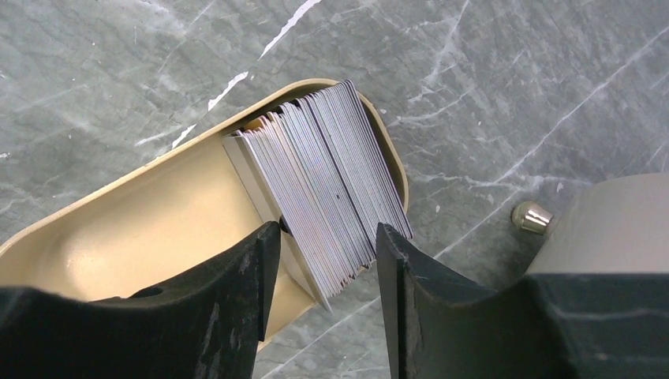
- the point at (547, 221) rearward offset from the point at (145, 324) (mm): 222
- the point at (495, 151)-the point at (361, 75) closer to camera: point at (361, 75)
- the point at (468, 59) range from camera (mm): 257
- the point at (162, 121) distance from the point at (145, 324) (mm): 156
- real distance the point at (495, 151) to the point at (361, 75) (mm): 133
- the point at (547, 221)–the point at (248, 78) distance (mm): 246
